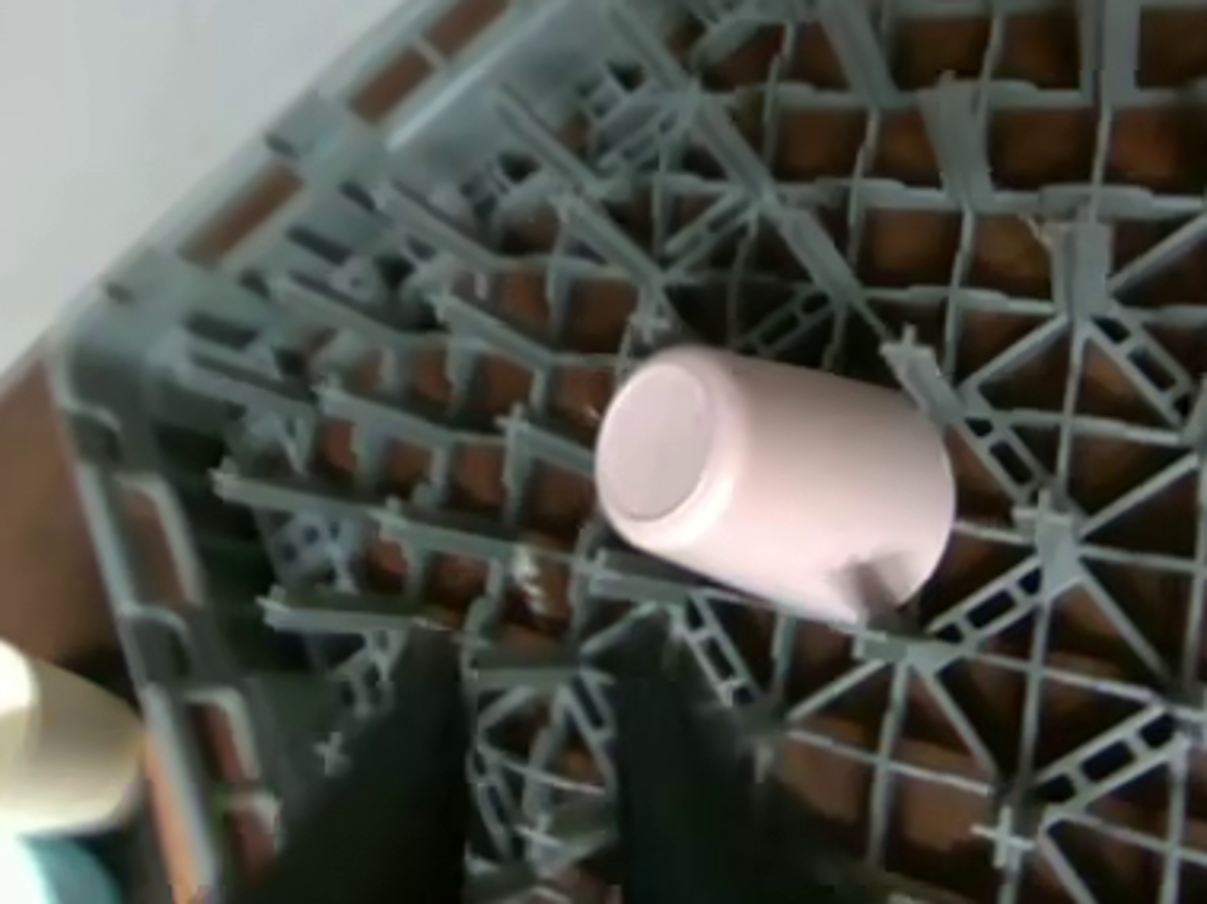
How broad is the pink cup?
Around 2.5 inches.
What would the pink cup measure tip to tip?
Around 4.0 inches.
